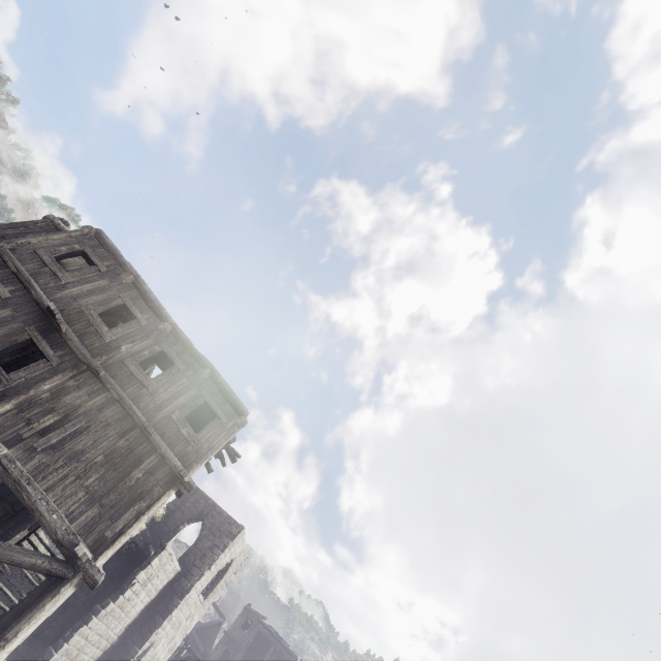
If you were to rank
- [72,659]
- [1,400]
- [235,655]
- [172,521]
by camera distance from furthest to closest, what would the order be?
[235,655], [172,521], [72,659], [1,400]

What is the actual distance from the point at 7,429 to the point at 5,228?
27.8ft

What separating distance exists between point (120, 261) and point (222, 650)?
3846cm

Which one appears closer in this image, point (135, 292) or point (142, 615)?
point (135, 292)

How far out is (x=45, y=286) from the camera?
10.4m

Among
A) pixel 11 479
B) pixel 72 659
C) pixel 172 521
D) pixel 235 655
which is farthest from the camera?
pixel 235 655

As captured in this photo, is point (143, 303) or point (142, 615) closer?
point (143, 303)

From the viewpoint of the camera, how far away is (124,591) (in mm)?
18000

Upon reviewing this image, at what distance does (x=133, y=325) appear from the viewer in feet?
37.4

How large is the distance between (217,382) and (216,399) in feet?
1.99

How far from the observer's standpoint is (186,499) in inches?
1046

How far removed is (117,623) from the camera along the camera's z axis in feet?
61.4

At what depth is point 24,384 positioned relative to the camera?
9.02 meters

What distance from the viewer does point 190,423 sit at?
14758 millimetres

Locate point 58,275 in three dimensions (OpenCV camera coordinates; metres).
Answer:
(-8.78, -1.78, 10.66)

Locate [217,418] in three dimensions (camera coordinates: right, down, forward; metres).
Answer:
(-3.97, 3.10, 11.60)

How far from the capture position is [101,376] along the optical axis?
33.0ft

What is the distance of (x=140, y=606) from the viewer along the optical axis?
20.1m

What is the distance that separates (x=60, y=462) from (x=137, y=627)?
1931 centimetres

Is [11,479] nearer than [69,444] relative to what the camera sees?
Yes

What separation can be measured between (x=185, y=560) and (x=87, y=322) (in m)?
20.9

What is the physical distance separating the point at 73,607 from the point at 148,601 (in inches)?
164

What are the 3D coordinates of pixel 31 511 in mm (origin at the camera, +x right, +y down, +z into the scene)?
(-7287, 4417, 8055)
